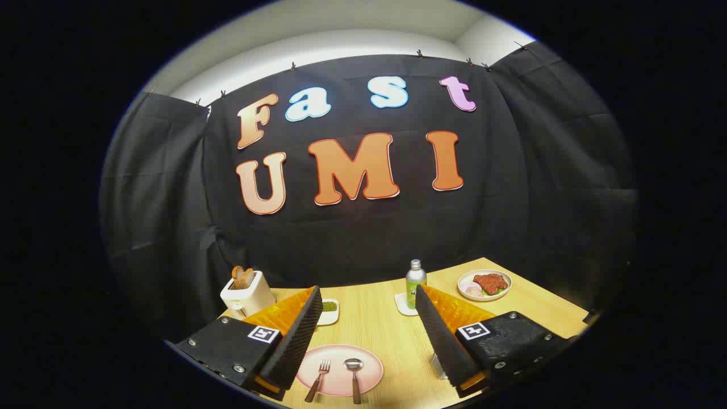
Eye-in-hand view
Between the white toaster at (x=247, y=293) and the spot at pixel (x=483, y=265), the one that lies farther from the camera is the spot at pixel (x=483, y=265).
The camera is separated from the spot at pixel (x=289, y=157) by 69.3 cm.
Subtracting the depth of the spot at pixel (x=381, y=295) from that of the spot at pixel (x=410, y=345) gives -25.7 cm.
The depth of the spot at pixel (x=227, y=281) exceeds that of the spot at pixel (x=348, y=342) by 38.4 cm.
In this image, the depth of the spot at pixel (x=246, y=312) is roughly 35.4 cm.
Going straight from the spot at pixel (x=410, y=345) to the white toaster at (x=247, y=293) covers 42.7 cm.
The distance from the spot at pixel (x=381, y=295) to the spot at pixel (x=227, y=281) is 82.5 cm.
